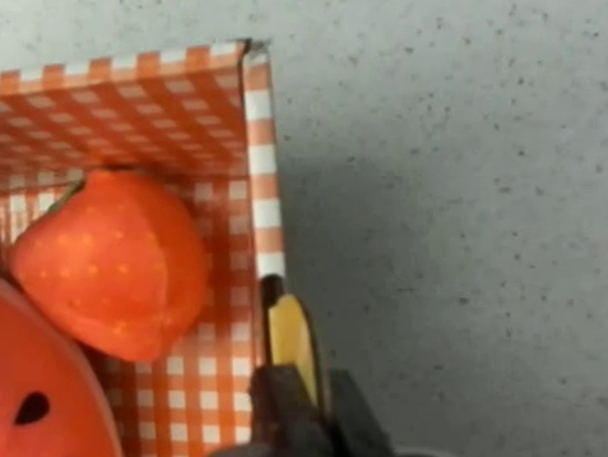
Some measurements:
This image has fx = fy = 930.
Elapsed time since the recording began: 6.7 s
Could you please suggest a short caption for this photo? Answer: Toy fruit in a checked box
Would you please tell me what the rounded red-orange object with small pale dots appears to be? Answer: A toy strawberry
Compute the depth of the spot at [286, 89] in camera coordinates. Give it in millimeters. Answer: 303
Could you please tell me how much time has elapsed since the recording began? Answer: The elapsed time is 6.7 seconds.
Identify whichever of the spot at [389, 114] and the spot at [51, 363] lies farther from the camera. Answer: spot at [389, 114]
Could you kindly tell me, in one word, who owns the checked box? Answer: Unknown
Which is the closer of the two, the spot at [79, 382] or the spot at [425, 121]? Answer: spot at [79, 382]
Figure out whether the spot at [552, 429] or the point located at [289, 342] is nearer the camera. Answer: point located at [289, 342]
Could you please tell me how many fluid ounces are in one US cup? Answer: 8 fluid ounces
